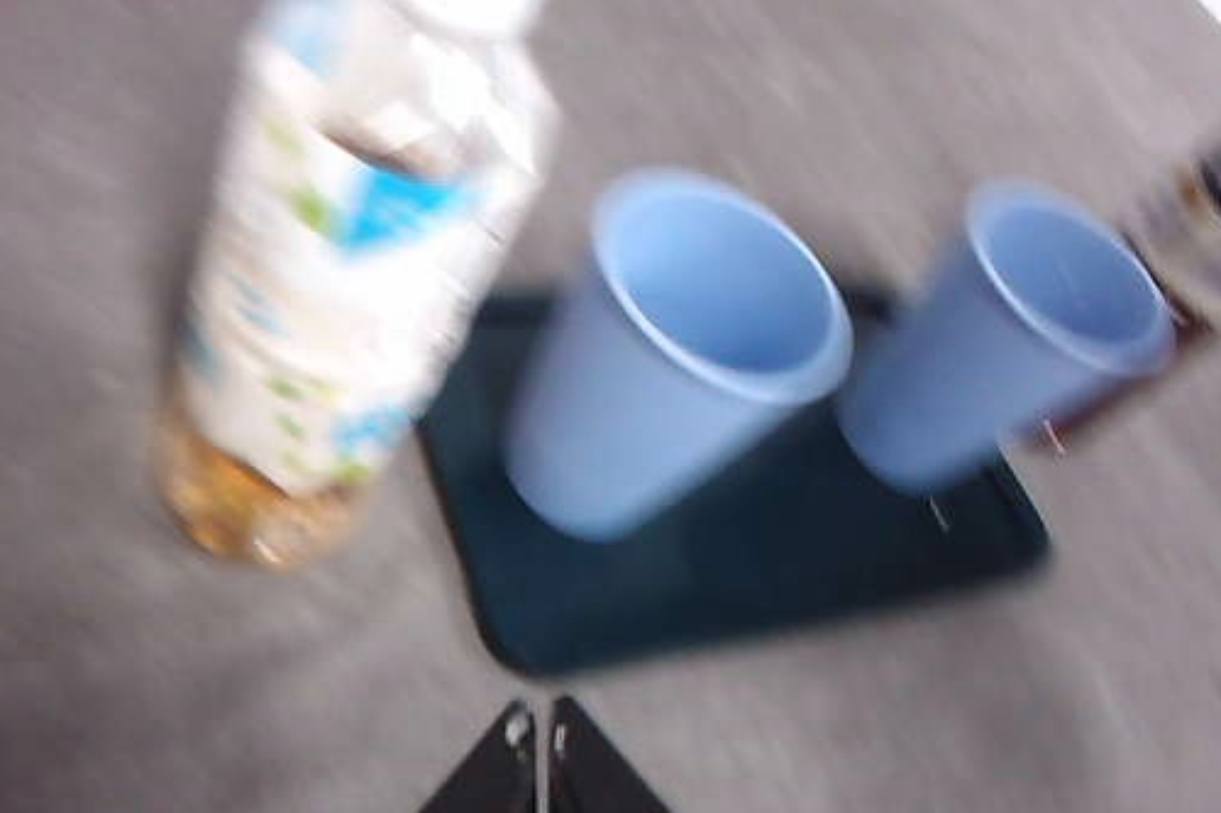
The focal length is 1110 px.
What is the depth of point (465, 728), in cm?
34.3
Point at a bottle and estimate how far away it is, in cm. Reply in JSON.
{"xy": [391, 123], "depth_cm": 21.7}
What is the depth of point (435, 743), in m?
0.337
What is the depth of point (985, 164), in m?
0.660
